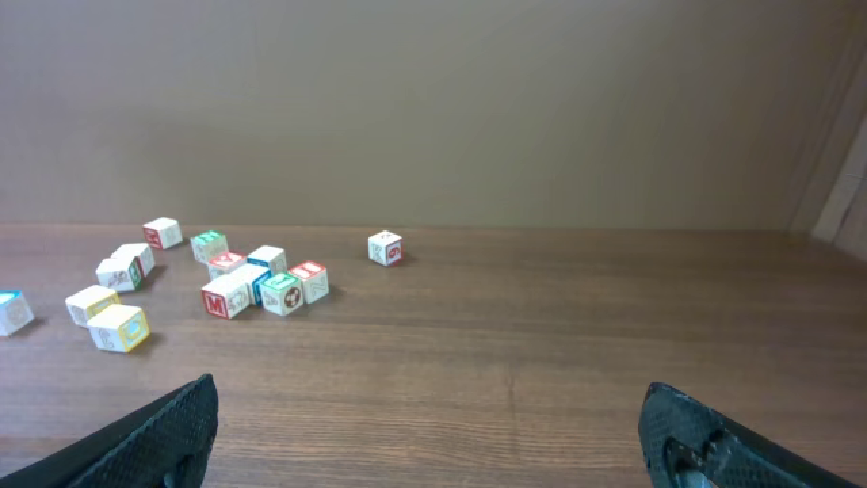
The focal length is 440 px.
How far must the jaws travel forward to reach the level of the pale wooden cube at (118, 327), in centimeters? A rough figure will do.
24 centimeters.

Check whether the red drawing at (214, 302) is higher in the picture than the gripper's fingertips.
Yes.

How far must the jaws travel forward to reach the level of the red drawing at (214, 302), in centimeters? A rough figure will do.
29 centimeters.

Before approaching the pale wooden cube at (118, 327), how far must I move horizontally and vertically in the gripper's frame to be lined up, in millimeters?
You'd move 269 millimeters left and 151 millimeters down.

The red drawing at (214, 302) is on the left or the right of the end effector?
Left, no doubt.

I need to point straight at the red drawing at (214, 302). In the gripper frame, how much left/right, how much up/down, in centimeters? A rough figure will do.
It's 21 centimeters left and 16 centimeters down in the gripper's frame.

